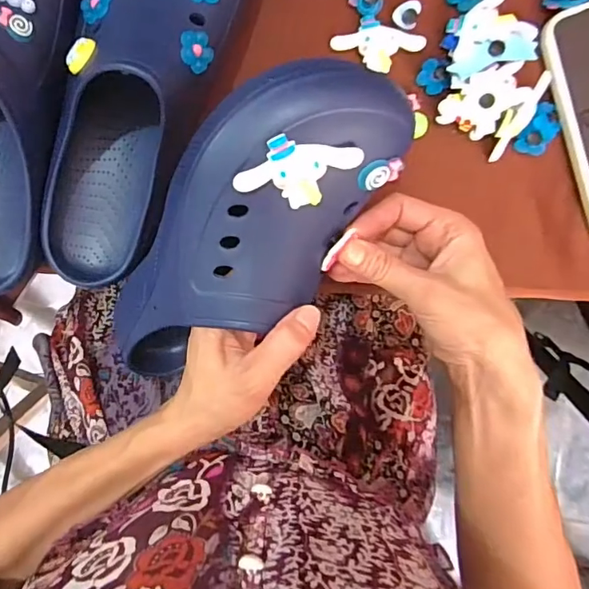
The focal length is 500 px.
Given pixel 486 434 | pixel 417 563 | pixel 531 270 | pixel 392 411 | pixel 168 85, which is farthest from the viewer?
pixel 392 411

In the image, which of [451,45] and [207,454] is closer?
[207,454]

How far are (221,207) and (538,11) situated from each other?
29.1cm

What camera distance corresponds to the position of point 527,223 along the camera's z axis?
16.83 inches

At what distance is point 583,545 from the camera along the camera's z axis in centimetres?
131.7

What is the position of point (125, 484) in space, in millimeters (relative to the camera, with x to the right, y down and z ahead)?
(-115, 124, 320)

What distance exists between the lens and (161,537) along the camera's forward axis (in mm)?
256

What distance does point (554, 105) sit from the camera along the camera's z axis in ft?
1.312

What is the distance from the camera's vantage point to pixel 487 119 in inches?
15.33

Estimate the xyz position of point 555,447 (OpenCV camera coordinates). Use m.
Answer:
(0.525, 0.319, 1.260)

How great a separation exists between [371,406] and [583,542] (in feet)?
3.512

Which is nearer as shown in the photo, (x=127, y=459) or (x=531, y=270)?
(x=127, y=459)

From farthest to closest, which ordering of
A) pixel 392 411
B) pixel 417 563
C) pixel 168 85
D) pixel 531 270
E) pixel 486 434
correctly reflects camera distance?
pixel 392 411, pixel 531 270, pixel 486 434, pixel 417 563, pixel 168 85

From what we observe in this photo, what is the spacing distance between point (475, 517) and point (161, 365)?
0.758ft

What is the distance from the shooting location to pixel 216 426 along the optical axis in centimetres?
29.2

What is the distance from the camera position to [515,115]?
0.385 metres

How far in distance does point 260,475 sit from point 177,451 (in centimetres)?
6.0

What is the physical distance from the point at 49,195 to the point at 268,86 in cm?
18.1

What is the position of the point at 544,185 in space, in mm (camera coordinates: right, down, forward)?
(177, -86, 421)

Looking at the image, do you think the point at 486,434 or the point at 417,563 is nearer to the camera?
the point at 417,563

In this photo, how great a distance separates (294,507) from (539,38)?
1.196ft

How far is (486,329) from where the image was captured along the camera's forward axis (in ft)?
1.002

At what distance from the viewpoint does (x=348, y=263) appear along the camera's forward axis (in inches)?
12.00
